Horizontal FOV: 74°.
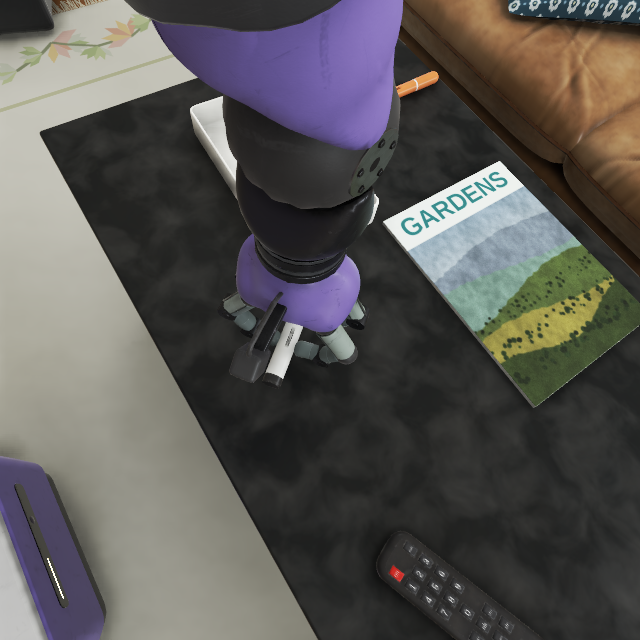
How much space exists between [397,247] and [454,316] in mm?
111

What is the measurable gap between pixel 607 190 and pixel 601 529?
21.31 inches

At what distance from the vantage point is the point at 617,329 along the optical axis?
50.9cm

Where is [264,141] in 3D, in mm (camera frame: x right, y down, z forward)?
(-21, -67, 160)

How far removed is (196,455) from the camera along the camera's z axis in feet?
2.625

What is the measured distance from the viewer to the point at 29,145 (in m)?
1.046

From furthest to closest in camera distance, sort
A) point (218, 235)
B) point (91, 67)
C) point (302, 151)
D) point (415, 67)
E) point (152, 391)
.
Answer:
1. point (91, 67)
2. point (152, 391)
3. point (415, 67)
4. point (218, 235)
5. point (302, 151)

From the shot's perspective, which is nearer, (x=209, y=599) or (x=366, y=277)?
(x=366, y=277)

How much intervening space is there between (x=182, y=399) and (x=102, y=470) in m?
0.184

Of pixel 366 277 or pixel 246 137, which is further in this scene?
pixel 366 277

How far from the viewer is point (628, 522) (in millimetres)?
427

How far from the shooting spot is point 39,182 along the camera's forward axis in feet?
3.302

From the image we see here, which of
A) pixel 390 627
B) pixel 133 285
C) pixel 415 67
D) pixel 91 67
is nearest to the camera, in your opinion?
pixel 390 627

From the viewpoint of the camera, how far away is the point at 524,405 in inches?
18.34

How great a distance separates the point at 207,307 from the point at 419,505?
0.995 feet

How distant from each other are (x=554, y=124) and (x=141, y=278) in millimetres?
711

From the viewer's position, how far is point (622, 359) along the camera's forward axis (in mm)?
500

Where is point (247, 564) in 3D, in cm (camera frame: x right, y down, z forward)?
(-12.6, 42.5, 73.8)

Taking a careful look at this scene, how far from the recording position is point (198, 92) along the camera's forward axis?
605 millimetres

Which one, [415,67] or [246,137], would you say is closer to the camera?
[246,137]

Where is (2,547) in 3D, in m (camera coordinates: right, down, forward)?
(-0.379, 0.271, 0.506)

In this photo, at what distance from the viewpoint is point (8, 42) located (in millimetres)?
1177

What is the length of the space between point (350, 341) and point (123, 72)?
1.224 metres
